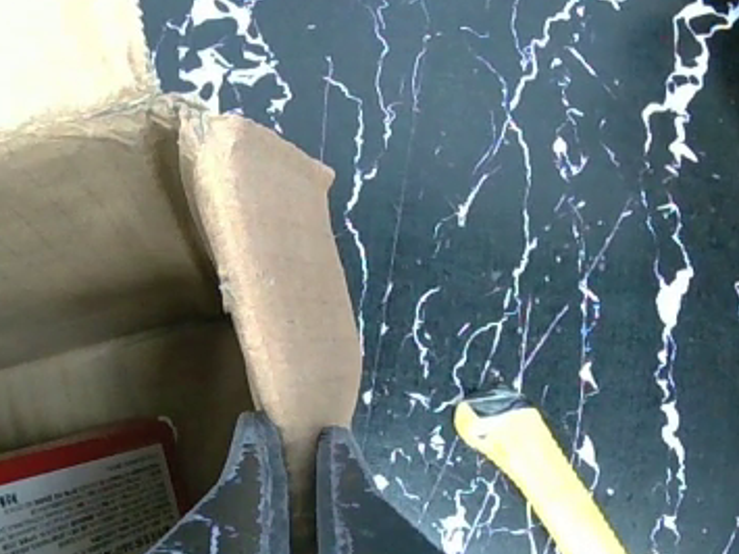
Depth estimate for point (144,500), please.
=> I'd say 27.4 centimeters.
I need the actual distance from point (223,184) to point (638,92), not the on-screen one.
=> I'd say 30.6 centimeters.
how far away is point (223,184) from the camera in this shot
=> The camera is 13.7 centimeters from point (223,184).
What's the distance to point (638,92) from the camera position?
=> 39.6 centimeters from the camera.
